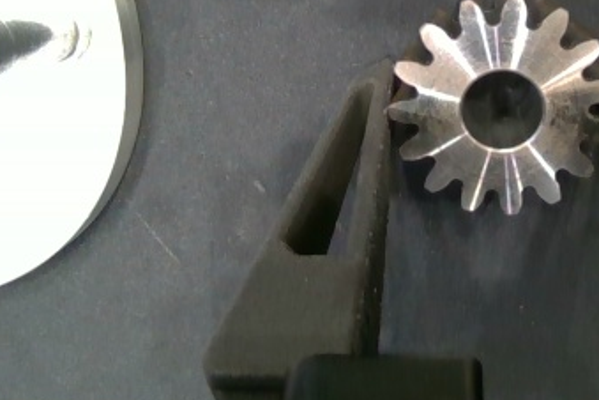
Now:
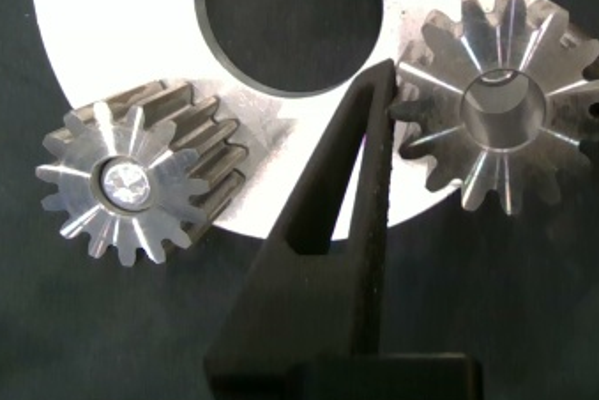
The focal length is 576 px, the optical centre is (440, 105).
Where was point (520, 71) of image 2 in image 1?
moved
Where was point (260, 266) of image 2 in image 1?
on the gripper
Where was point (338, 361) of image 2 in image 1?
on the gripper
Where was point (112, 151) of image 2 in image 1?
out of view
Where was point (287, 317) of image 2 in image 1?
on the gripper
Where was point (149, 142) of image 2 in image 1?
out of view
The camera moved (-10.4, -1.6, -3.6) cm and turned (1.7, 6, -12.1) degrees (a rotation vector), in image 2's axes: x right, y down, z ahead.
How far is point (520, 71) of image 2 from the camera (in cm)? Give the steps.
Same point in image 1: it moved, so can't triangulate
Depth: about 10.2 cm
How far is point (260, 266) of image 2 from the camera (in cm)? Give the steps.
Same point in image 1: it moves with the camera, so can't triangulate
Depth: about 7.3 cm
